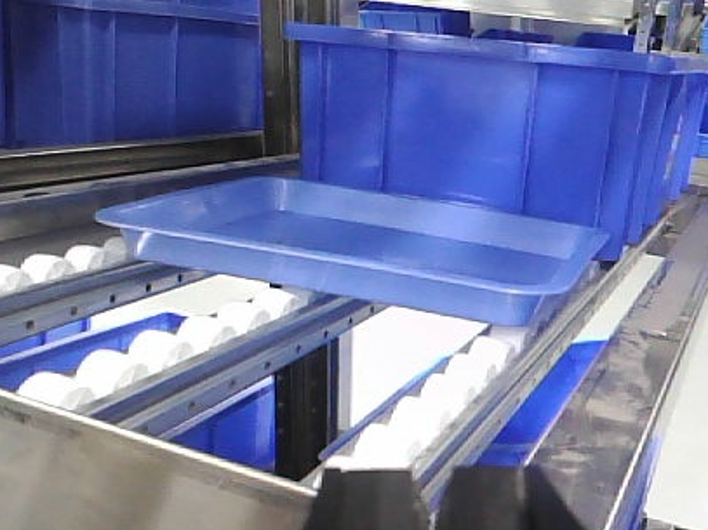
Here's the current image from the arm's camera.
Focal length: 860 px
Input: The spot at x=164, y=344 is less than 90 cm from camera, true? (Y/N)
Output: Y
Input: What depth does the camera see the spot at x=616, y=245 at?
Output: 69.7 cm
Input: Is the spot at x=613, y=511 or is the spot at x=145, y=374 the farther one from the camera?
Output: the spot at x=145, y=374
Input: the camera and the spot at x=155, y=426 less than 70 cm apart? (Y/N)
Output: Y
